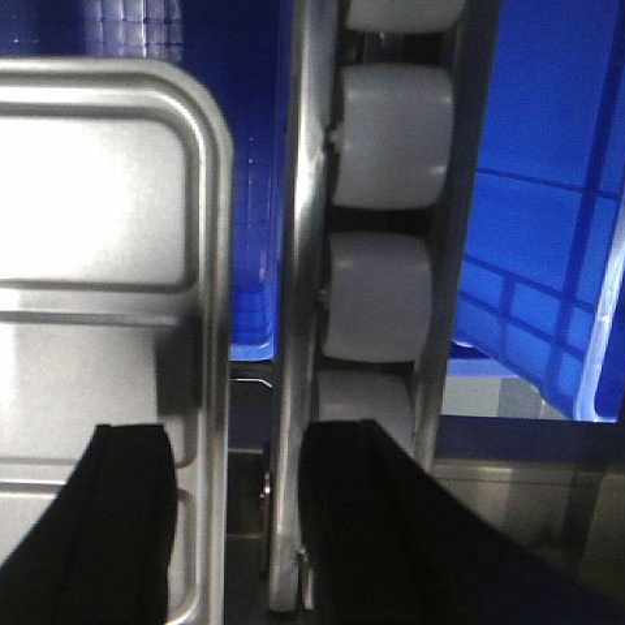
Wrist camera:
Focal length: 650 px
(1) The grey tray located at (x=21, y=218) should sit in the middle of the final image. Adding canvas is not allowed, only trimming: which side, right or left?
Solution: right
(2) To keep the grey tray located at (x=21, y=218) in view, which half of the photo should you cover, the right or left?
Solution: right
